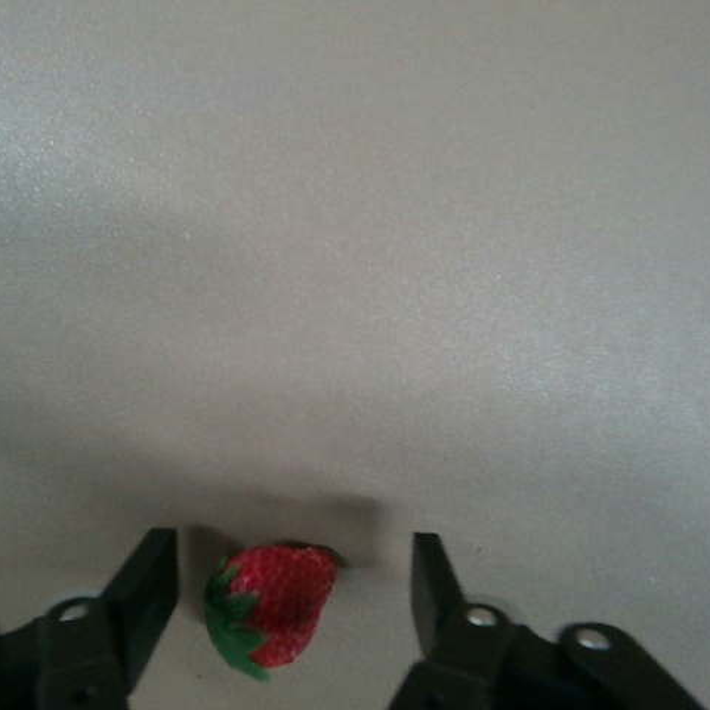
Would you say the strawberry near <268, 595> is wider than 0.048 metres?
no
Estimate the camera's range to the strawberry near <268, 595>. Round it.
0.14 metres
